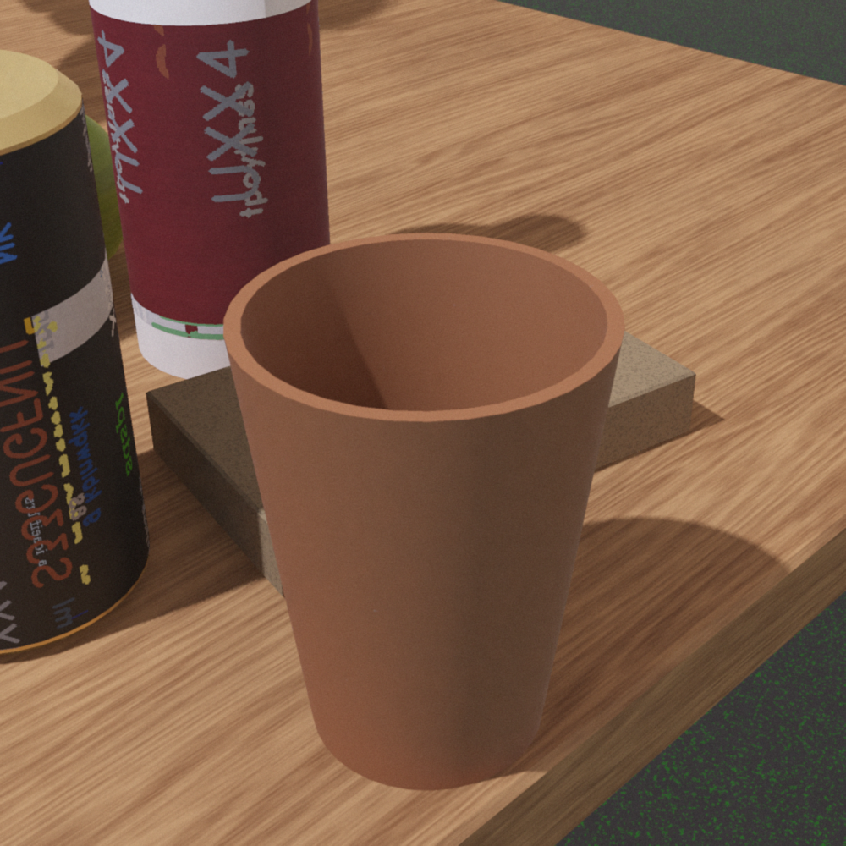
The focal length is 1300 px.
### Let me know the depth of the cup at (425, 501). Tell me briefly.
The camera is separated from the cup at (425, 501) by 21.3 cm.

### How far is point (446, 818) from where the picture was taken? Tell me briefly.
Point (446, 818) is at a depth of 25.6 cm.

### Calculate the distance from point (9, 659) to point (101, 189). Tell me briefly.
Measured in 3D, the distance from point (9, 659) to point (101, 189) is 18.6 cm.

